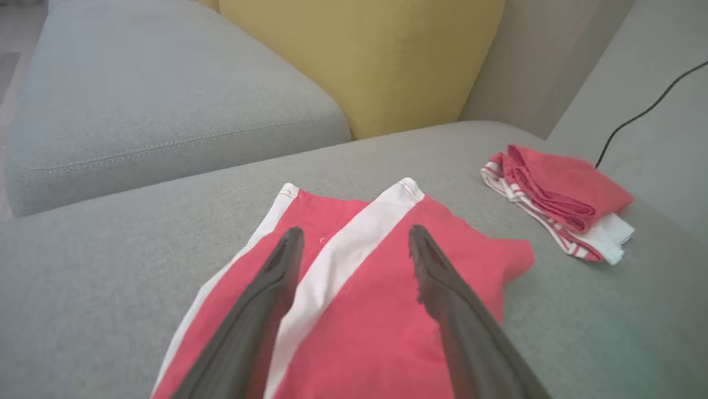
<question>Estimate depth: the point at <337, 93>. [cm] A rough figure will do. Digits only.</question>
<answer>64</answer>
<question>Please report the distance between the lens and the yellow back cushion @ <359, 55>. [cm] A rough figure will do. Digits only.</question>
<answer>55</answer>
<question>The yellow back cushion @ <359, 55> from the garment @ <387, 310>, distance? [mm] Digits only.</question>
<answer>533</answer>
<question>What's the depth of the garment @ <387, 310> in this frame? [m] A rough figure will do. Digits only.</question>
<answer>0.18</answer>
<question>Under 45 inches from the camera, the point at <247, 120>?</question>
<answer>yes</answer>
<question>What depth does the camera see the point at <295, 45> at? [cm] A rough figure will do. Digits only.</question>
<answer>72</answer>
